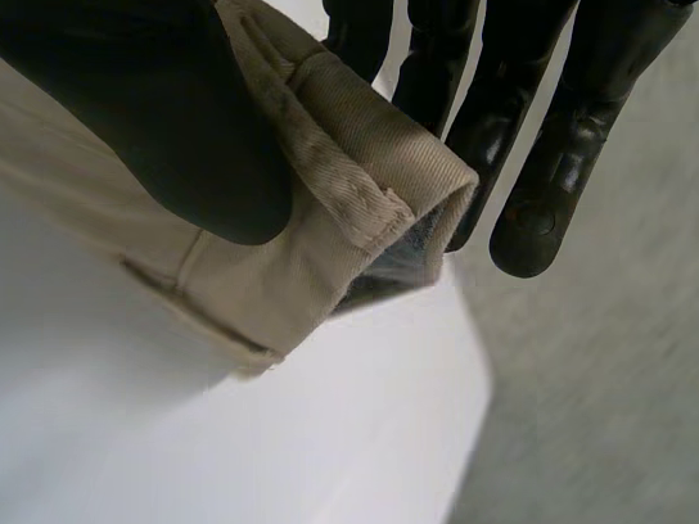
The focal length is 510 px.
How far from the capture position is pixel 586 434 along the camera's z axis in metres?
0.629

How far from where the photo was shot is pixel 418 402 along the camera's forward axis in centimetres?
47.4

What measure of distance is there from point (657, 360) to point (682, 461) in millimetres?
135

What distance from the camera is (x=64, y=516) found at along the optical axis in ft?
0.637

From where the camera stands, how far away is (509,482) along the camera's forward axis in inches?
27.65

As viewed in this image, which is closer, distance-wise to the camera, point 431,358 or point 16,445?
point 16,445

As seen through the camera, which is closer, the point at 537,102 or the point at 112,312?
the point at 112,312

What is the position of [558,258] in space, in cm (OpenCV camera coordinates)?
(24.4, -0.4, 58.1)

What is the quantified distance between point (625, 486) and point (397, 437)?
38.8cm

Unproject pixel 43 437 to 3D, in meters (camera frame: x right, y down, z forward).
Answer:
(-0.114, 0.066, 0.192)

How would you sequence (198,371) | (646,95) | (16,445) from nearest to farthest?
(16,445)
(198,371)
(646,95)

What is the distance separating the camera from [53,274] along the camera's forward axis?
209 mm

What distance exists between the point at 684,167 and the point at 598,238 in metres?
0.109

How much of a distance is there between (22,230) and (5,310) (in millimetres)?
33

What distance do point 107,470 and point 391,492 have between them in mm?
265

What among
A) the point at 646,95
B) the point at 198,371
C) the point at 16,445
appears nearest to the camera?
the point at 16,445

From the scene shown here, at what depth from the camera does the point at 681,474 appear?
1.931 ft

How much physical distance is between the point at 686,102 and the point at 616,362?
29.7 centimetres

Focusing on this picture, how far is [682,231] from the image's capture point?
20.31 inches

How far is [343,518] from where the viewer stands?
0.357 metres

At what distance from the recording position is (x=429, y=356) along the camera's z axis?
517mm

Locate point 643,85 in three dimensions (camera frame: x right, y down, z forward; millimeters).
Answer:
(295, -178, 494)
